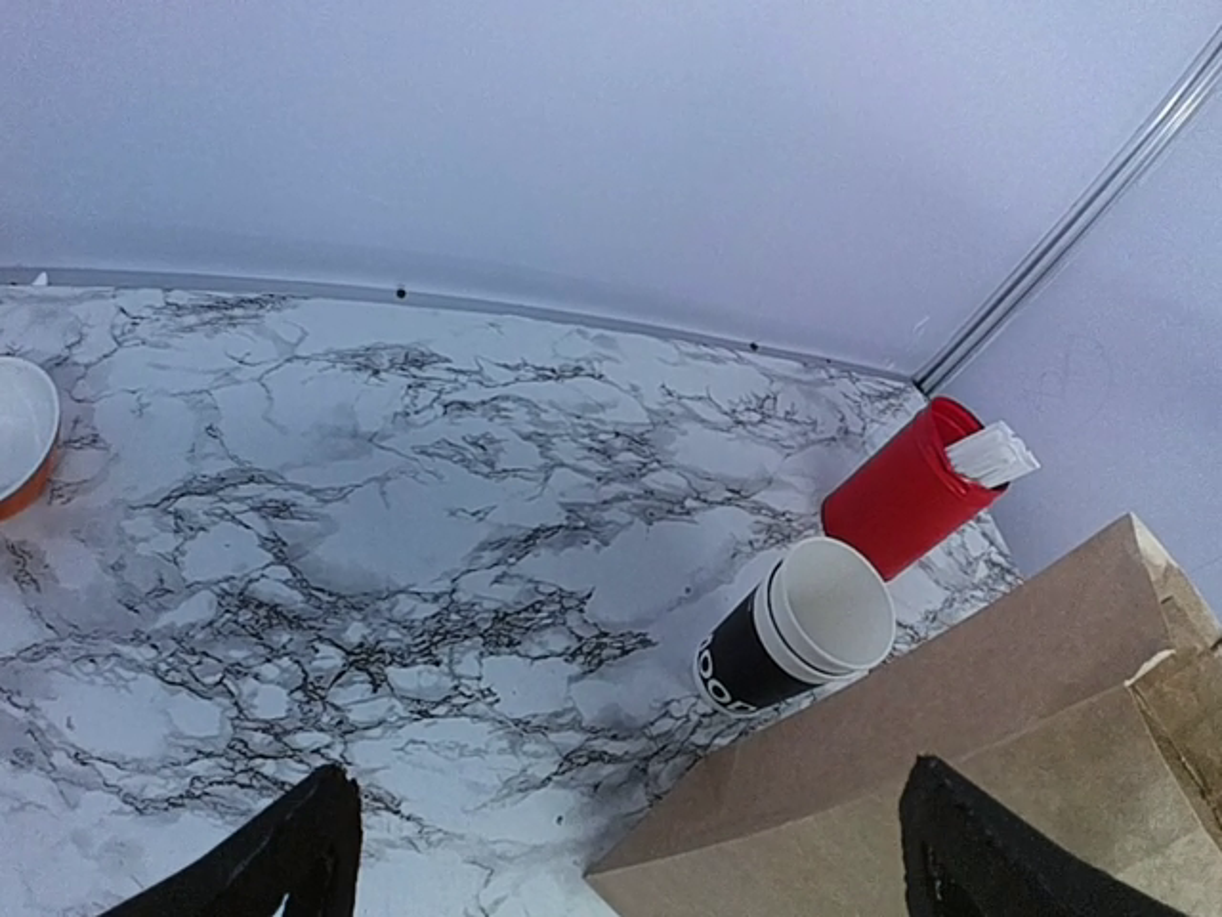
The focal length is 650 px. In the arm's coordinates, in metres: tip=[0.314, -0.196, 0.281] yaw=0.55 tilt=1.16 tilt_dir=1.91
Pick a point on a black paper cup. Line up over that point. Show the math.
Black paper cup: at (816, 625)
Where the gripper would land: (412, 870)
Offset right in the image ≈ 0.193 m
Offset up in the image ≈ 0.135 m
Image right, in the arm's axes = (cos(yaw), sin(yaw)) = (cos(0.55), sin(0.55)) = (0.853, 0.523)
Image up, in the arm's axes = (-sin(yaw), cos(yaw)) = (-0.523, 0.853)
Move = offset right × image right + offset up × image up = 0.193 × (0.853, 0.523) + 0.135 × (-0.523, 0.853) = (0.094, 0.216) m
Goal = tip + move = (0.314, -0.196) + (0.094, 0.216) = (0.408, 0.020) m
Distance to move = √(0.094² + 0.216²) = 0.236 m
Lined up already (within 0.02 m)? 0.236 ≥ 0.02, so no
